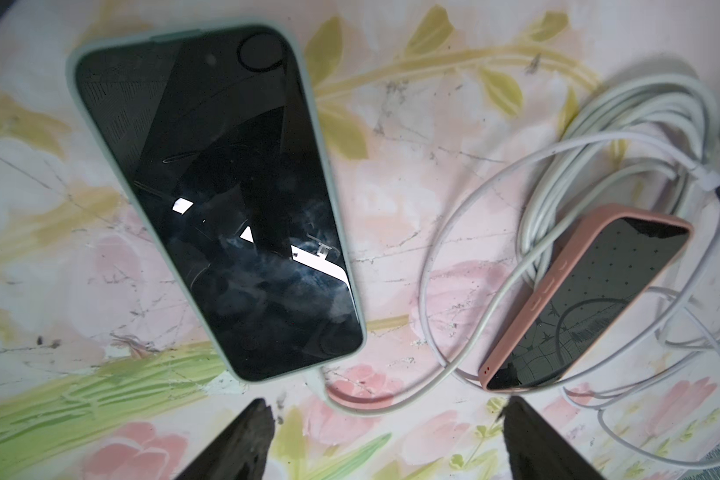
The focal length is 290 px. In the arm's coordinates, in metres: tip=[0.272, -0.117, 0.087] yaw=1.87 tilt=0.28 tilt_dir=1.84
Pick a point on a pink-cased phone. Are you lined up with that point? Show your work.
Pink-cased phone: at (598, 220)
Spot straight below the gripper: (353, 293)
Error right in the picture ≈ 0.121 m
Error up in the picture ≈ 0.032 m
Picture right, in the arm's axes = (cos(yaw), sin(yaw)) = (cos(1.87), sin(1.87)) = (-0.295, 0.956)
Picture up, in the arm's axes = (-sin(yaw), cos(yaw)) = (-0.956, -0.295)
Move = error right * picture right + error up * picture up = 0.121 * (-0.295, 0.956) + 0.032 * (-0.956, -0.295) = (-0.066, 0.106) m
New position = tip + move = (0.272, -0.117) + (-0.066, 0.106) = (0.206, -0.011) m
Distance to move = sqrt((-0.066)^2 + 0.106^2) = 0.125 m
Lined up (within 0.02 m)? 0.125 >= 0.02, so no
